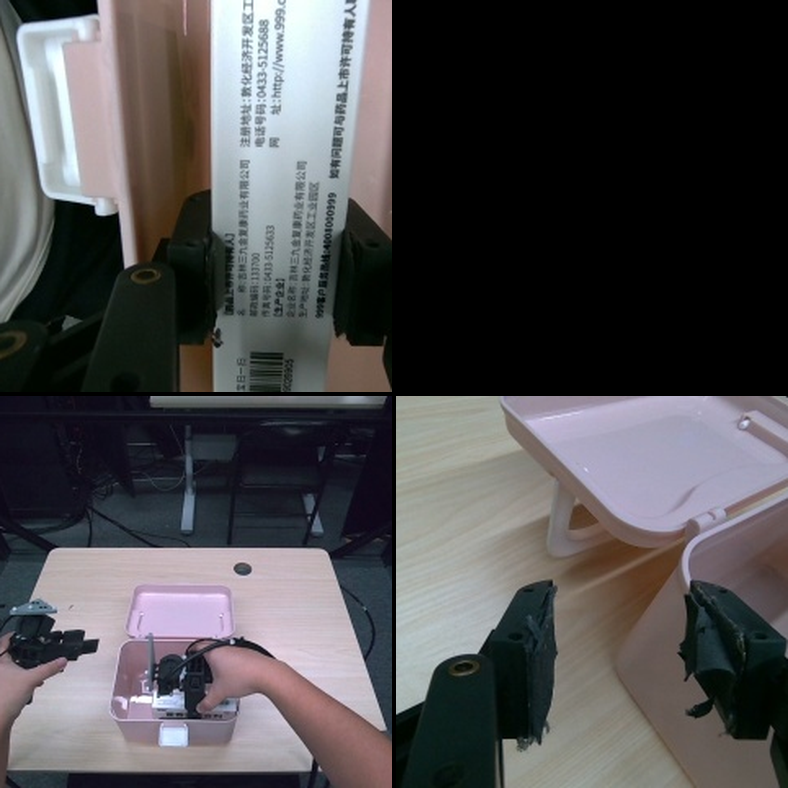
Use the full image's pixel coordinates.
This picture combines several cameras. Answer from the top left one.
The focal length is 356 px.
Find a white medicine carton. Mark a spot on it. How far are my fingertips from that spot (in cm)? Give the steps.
Where the fingertips would meet: at (262, 216), depth ~ 11.2 cm
White medicine carton: at (281, 147), depth ~ 7.8 cm
Ahead = object depth - fingertip depth = 7.8 - 11.2 = -3.4 cm
Right of the fingertips ~ 0.1 cm
Down from the fingertips ~ -1.7 cm
Total distance = sqrt(ahead**2 + right**2 + down**2) = sqrt((-3.4)**2 + 0.1**2 + (-1.7)**2) = 3.8 cm
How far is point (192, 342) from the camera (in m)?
0.08
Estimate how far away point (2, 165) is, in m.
0.21
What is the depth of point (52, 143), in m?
0.10
